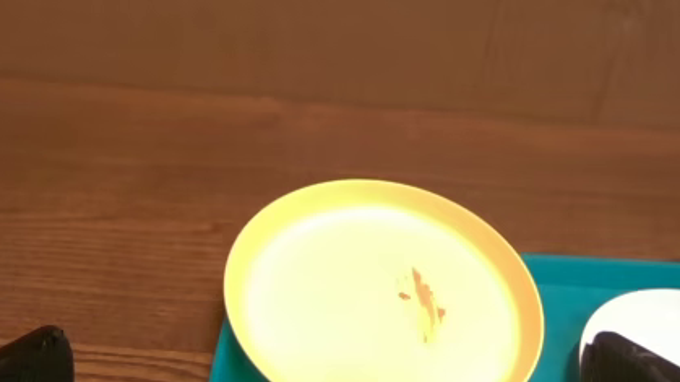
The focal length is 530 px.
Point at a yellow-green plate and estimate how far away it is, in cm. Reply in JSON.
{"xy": [385, 308], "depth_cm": 31.6}
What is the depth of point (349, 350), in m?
0.290
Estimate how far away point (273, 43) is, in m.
0.579
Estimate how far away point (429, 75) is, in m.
0.595
